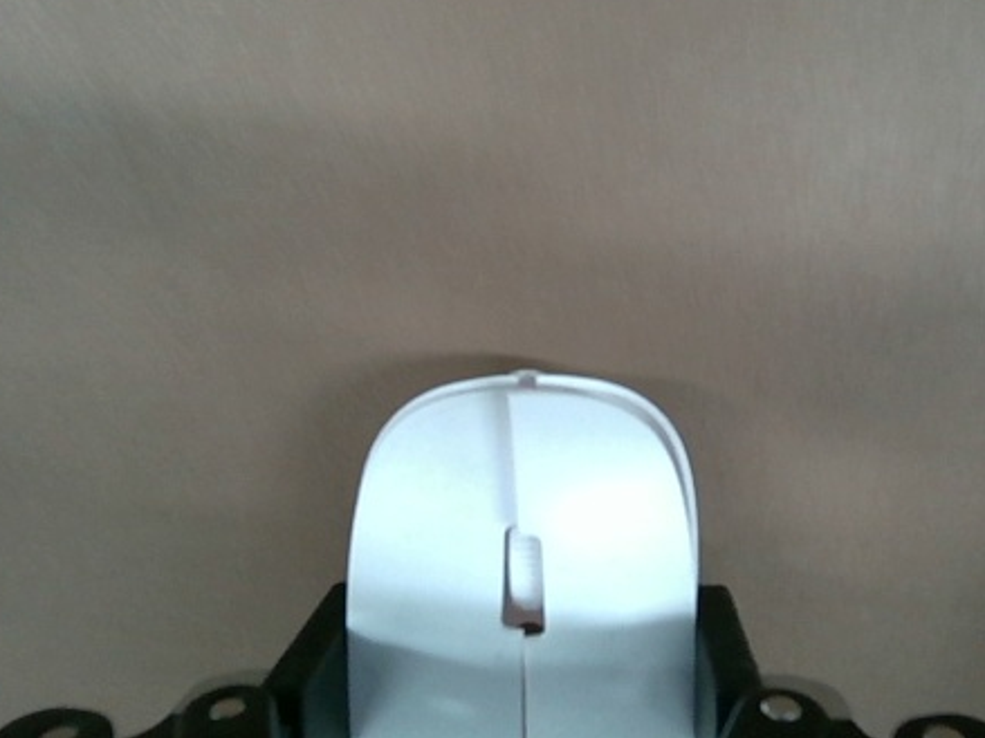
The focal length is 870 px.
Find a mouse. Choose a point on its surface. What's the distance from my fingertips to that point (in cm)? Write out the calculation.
Where the fingertips would meet: pixel (529, 663), depth ≈ 16.4 cm
Mouse: pixel (523, 548), depth ≈ 13.1 cm
Ahead = object depth − fingertip depth = 13.1 − 16.4 = -3.3 cm
Right of the fingertips ≈ 0.1 cm
Down from the fingertips ≈ -3.0 cm
Total distance = √(ahead² + right² + down²) = √((-3.3)² + 0.1² + (-3.0)²) = 4.5 cm
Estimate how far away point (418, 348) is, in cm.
15.5
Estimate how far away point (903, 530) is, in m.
0.165
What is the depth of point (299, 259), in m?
0.152
